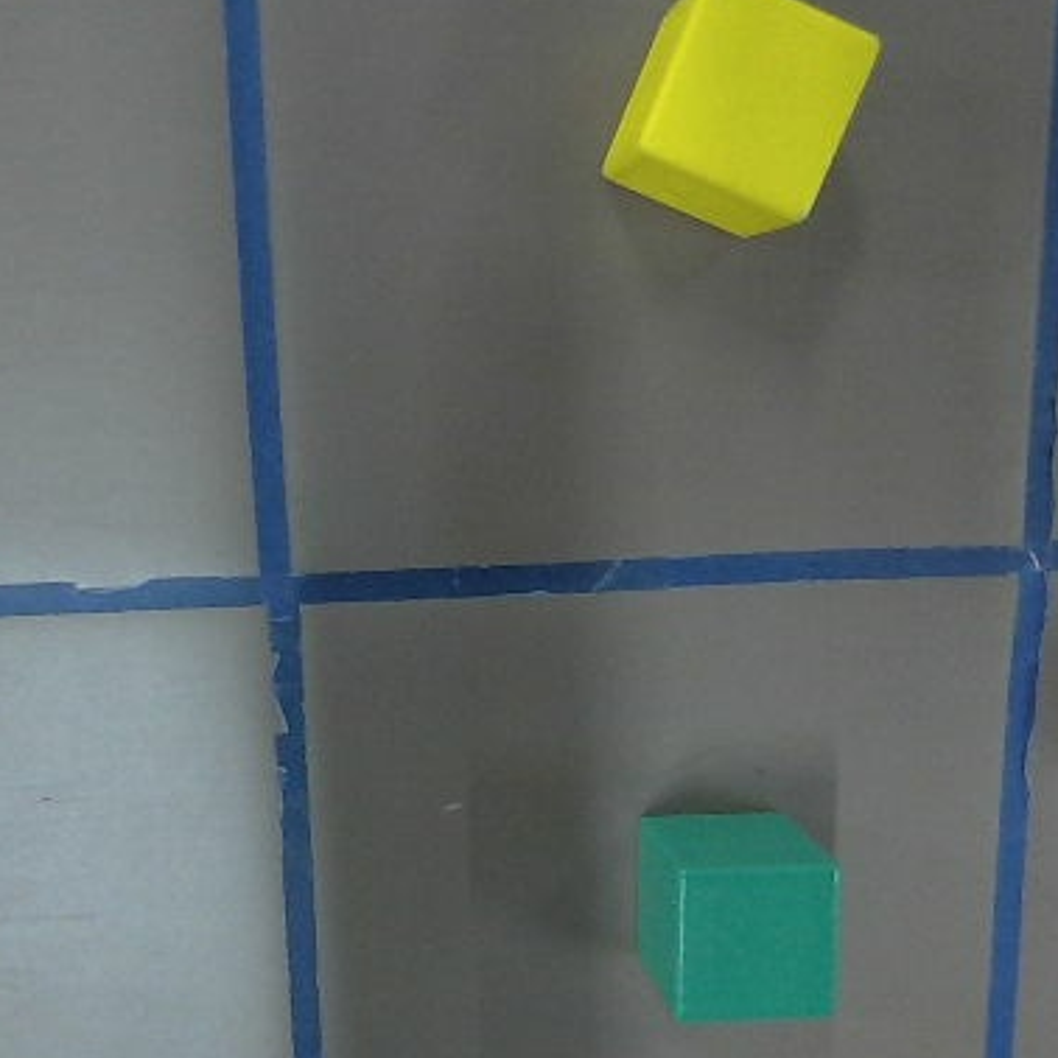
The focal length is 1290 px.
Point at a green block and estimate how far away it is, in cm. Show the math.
Position in the image: (737, 885)
Edges: (738, 815), (738, 1020)
Size in pixels = 1020 - 815 = 205 px
Physical size: about 6.3 cm
Depth = focal length * physical size / size in pixels = 1290 * 6.3 / 205 = 39.6 cm
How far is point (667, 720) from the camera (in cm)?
41.9
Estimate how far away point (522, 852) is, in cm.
42.6
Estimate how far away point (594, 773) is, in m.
0.421
